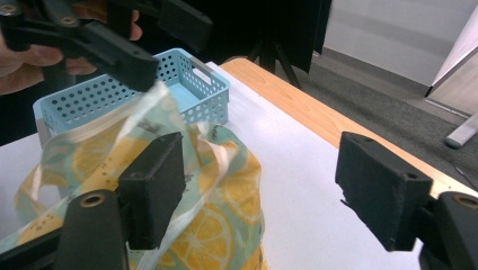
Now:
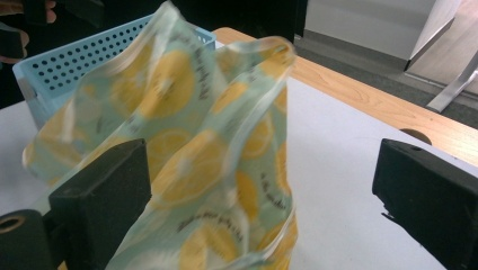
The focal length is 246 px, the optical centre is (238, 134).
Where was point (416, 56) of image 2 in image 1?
[439, 82]
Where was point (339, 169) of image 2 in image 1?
[346, 243]
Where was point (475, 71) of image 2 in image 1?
out of view
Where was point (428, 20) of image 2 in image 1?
[455, 46]
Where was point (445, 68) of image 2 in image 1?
[470, 96]
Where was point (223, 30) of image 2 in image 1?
[239, 61]
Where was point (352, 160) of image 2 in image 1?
[360, 233]
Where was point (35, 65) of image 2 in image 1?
[54, 101]
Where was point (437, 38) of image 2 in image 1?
[463, 63]
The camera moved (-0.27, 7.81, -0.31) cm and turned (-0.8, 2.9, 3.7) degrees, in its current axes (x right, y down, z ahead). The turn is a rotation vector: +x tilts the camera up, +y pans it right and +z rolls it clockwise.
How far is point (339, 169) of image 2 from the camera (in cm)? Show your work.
In image 1: (346, 243)
Lens distortion: small
Without the rotation = (346, 243) rotated by (0.8, -2.9, -3.7) degrees = (337, 230)
Parallax in y = 230 − 169 = 61 px
Pixels from centre = 230 − 134 = 96 px
Depth = (focal length × move down − pixels from centre × move ahead) / parallax = (246 × 7.81 − 96 × (-0.31)) / 61 = (1921.26 − (-29.76)) / 61 = 1951.02 / 61 = 32.0 cm
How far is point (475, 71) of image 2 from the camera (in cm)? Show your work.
In image 1: out of view, so can't triangulate
Depth ≈ 127.8 cm
